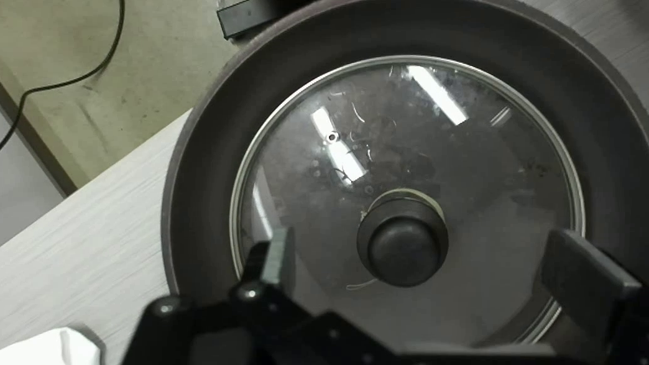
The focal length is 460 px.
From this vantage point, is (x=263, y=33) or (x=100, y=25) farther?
(x=100, y=25)

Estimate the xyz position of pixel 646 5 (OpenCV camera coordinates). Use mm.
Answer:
(214, -118, 303)

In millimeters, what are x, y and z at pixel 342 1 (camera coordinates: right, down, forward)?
(12, -114, 290)

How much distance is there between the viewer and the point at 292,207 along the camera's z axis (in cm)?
35.6

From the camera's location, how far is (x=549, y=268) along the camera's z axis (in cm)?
15.6

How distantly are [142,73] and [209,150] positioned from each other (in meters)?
1.222

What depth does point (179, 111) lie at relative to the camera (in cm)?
141.3

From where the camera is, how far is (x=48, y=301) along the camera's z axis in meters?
0.402

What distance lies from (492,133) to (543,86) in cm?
4.6

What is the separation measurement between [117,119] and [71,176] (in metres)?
0.257

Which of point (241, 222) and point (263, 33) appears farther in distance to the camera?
point (241, 222)

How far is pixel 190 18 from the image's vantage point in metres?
1.352

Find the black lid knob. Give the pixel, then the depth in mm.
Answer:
(404, 245), 272 mm

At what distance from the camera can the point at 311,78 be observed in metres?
0.327

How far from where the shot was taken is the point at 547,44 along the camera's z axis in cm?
27.4

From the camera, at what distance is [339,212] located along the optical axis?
0.351m

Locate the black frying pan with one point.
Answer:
[201,204]

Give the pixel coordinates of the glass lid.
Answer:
(431, 166)

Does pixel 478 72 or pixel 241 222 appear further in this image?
pixel 241 222
